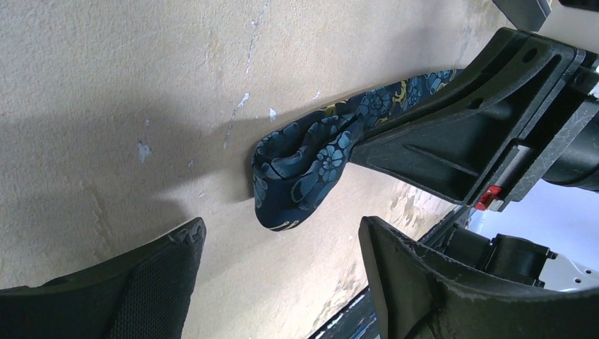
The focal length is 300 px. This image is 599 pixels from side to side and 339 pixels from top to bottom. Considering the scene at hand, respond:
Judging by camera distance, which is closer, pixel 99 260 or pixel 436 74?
pixel 99 260

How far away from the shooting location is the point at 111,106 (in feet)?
0.374

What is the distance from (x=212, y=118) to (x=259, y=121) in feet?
0.094

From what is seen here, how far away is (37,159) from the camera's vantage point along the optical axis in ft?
0.340

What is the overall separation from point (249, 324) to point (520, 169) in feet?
0.678

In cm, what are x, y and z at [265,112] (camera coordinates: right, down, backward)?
(-2.1, -3.3, -16.8)

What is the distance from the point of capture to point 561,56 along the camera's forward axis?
0.144 meters

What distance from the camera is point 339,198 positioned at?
0.253 metres

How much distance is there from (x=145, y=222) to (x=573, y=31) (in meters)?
0.244

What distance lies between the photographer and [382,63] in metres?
0.233

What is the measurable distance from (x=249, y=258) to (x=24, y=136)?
13.3 centimetres

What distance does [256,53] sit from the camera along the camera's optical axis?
0.497 feet

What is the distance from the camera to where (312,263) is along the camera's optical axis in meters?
0.256

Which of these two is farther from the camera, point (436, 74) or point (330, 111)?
point (436, 74)

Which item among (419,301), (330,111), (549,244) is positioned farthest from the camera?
(549,244)

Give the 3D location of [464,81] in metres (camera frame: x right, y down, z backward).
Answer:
(0.100, -0.056, -0.187)

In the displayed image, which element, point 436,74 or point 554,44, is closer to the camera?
point 554,44

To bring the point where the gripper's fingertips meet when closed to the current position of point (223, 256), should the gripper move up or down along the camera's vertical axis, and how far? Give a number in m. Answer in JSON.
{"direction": "down", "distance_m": 0.025}

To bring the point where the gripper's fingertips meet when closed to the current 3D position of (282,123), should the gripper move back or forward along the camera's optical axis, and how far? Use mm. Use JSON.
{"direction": "forward", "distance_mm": 31}

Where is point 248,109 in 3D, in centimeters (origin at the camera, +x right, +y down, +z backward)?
(-2.9, -3.3, -15.9)

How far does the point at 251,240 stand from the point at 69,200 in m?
0.102

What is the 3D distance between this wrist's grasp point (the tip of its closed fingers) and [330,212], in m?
0.106

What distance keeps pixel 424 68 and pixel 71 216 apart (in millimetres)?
289

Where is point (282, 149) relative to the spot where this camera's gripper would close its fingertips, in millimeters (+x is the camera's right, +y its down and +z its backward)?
(-4, -38, -27)

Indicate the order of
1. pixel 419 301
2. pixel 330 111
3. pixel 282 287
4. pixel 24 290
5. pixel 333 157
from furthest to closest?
pixel 282 287, pixel 330 111, pixel 333 157, pixel 419 301, pixel 24 290

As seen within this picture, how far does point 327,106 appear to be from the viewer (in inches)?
7.86

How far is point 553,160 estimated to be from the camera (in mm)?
164
